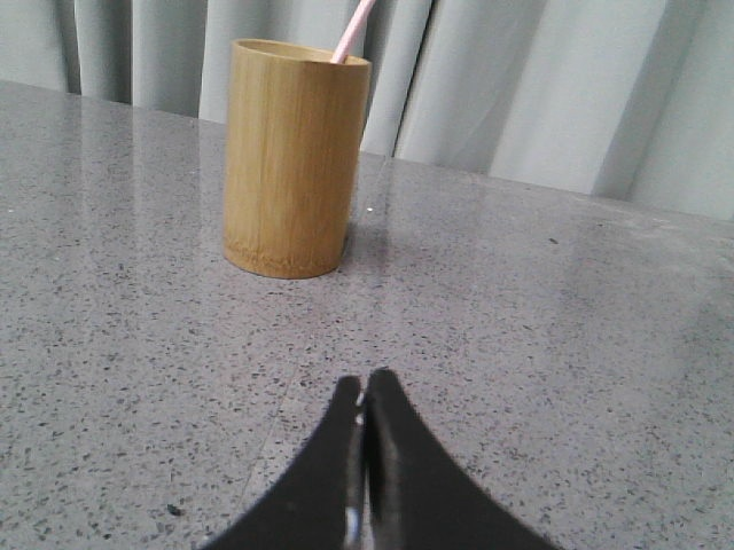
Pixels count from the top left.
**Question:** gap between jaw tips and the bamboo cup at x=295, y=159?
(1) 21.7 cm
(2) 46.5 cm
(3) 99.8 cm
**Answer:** 1

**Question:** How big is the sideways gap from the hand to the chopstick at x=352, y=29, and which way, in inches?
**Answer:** left by 0.5 in

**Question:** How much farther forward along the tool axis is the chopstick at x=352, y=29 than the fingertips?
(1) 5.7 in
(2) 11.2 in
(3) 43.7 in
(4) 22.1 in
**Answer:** 2

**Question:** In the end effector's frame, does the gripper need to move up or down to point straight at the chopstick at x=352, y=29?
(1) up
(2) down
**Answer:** 1

